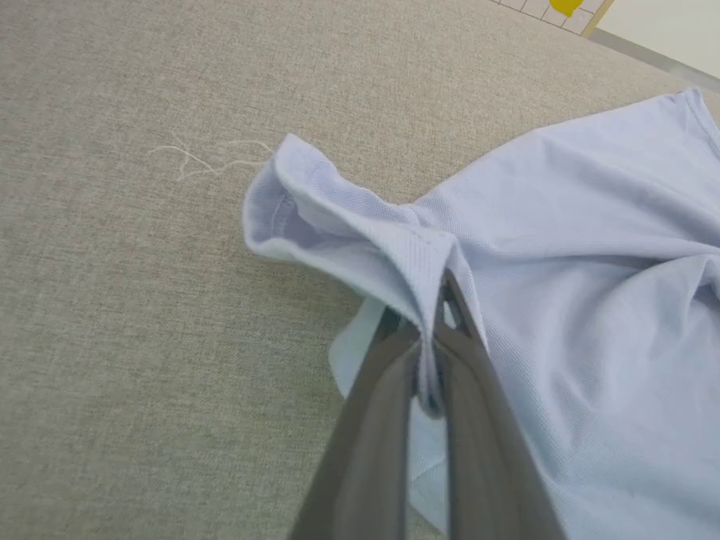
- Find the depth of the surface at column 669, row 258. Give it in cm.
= 18.6
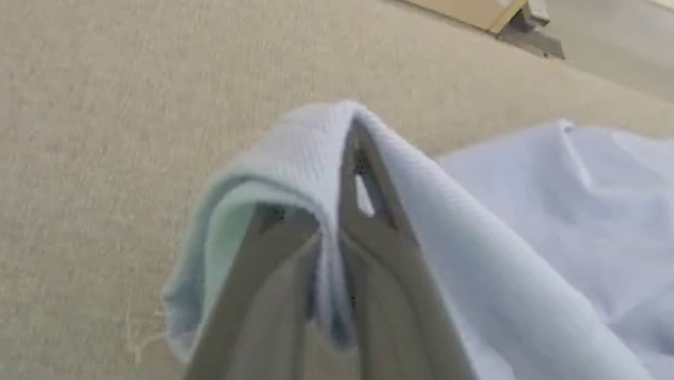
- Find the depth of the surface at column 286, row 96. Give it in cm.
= 32.6
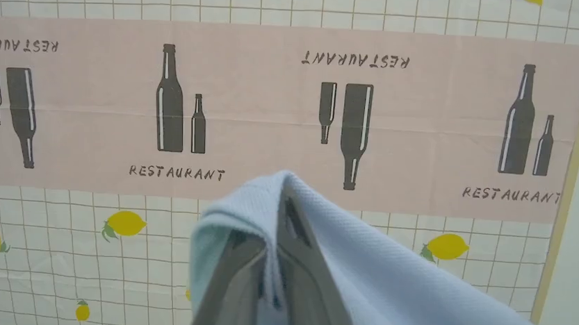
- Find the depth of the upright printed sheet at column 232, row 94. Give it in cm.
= 57.2
